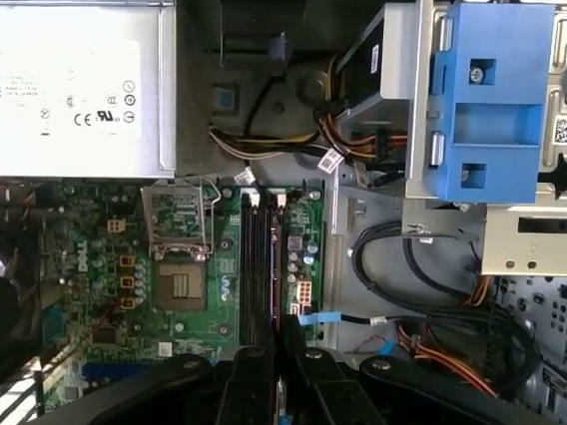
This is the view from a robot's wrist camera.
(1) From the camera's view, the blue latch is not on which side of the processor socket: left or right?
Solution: Left
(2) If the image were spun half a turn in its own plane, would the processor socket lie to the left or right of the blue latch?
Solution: Right
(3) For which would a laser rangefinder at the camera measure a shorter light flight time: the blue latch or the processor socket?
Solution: The blue latch
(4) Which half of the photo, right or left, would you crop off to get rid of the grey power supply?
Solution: Left
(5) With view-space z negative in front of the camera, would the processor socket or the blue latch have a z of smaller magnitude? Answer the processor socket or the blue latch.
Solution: The blue latch
